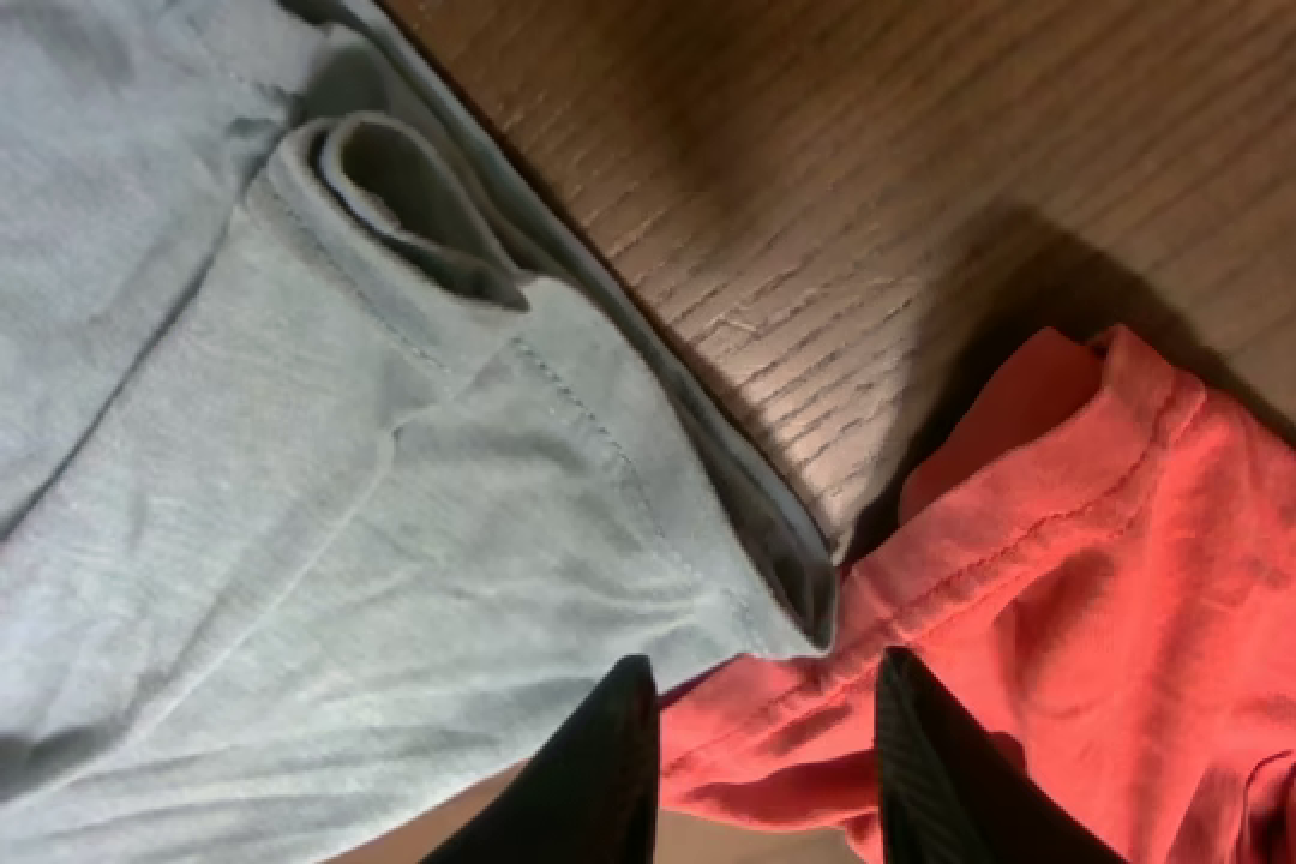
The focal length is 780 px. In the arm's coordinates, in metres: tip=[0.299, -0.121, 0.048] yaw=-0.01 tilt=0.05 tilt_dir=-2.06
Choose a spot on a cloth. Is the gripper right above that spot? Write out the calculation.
Cloth: at (370, 502)
Spot straight below the gripper: (770, 460)
Gap right in the picture ~ -0.084 m
Gap up in the picture ~ -0.013 m
Picture right, in the arm's axes = (cos(yaw), sin(yaw)) = (cos(-0.01), sin(-0.01)) = (1.000, -0.010)
Picture up, in the arm's axes = (-sin(yaw), cos(yaw)) = (0.010, 1.000)
Move = gap right * picture right + gap up * picture up = -0.084 * (1.000, -0.010) + (-0.013) * (0.010, 1.000) = (-0.084, -0.012) m
Target = tip + move = (0.299, -0.121) + (-0.084, -0.012) = (0.215, -0.133) m
Distance to move = sqrt((-0.084)**2 + (-0.012)**2) = 0.085 m
Lined up (within 0.02 m)? 0.085 >= 0.02, so no
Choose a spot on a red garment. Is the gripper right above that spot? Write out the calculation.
Red garment: at (1244, 682)
Spot straight below the gripper: (770, 460)
Gap right in the picture ~ 0.094 m
Gap up in the picture ~ -0.041 m
Picture right, in the arm's axes = (cos(yaw), sin(yaw)) = (cos(-0.01), sin(-0.01)) = (1.000, -0.010)
Picture up, in the arm's axes = (-sin(yaw), cos(yaw)) = (0.010, 1.000)
Move = gap right * picture right + gap up * picture up = 0.094 * (1.000, -0.010) + (-0.041) * (0.010, 1.000) = (0.094, -0.042) m
Target = tip + move = (0.299, -0.121) + (0.094, -0.042) = (0.393, -0.163) m
Distance to move = sqrt(0.094**2 + (-0.042)**2) = 0.103 m
Lined up (within 0.02 m)? 0.103 >= 0.02, so no
